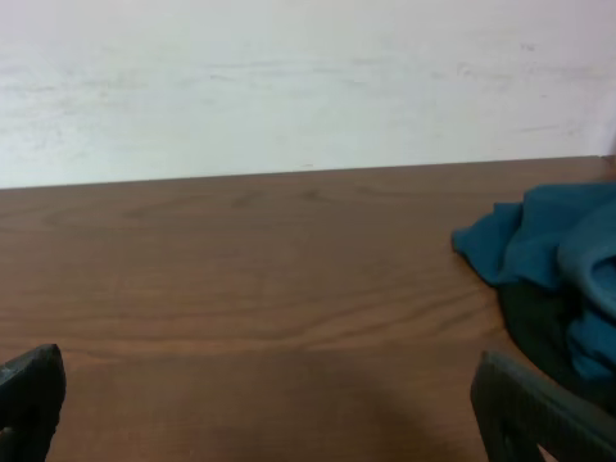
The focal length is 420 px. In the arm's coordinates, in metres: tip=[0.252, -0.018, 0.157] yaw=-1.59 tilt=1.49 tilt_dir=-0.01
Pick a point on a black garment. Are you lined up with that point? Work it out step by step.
Black garment: at (542, 309)
Where the gripper would land if lowered vertically: below the picture
Gap right in the picture ≈ 0.193 m
Gap up in the picture ≈ 0.177 m
Picture right, in the arm's axes = (cos(yaw), sin(yaw)) = (cos(-1.59), sin(-1.59)) = (-0.019, -1.000)
Picture up, in the arm's axes = (-sin(yaw), cos(yaw)) = (1.000, -0.019)
Move = gap right · picture right + gap up · picture up = 0.193 · (-0.019, -1.000) + 0.177 · (1.000, -0.019) = (0.173, -0.196) m
New position = tip + move = (0.252, -0.018) + (0.173, -0.196) = (0.425, -0.214) m
Length of the move = √(0.173² + (-0.196)²) = 0.261 m
Lined up (within 0.02 m)? 0.261 ≥ 0.02, so no
